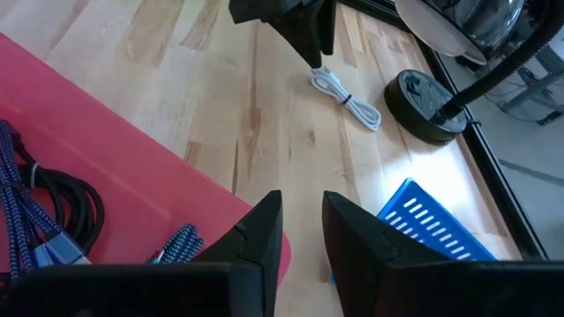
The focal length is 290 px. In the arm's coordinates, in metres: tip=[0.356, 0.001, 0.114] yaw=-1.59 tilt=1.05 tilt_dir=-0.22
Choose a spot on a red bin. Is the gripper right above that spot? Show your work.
Red bin: pixel (107, 150)
Where the gripper would land: (235, 285)
Error right in the picture ~ -0.105 m
Error up in the picture ~ 0.071 m
Picture right, in the arm's axes = (cos(yaw), sin(yaw)) = (cos(-1.59), sin(-1.59)) = (-0.019, -1.000)
Picture up, in the arm's axes = (-sin(yaw), cos(yaw)) = (1.000, -0.019)
Move = error right * picture right + error up * picture up = -0.105 * (-0.019, -1.000) + 0.071 * (1.000, -0.019) = (0.073, 0.104) m
Target = tip + move = (0.356, 0.001) + (0.073, 0.104) = (0.429, 0.105) m
Distance to move = sqrt(0.073**2 + 0.104**2) = 0.127 m
Lined up (within 0.02 m)? 0.127 >= 0.02, so no
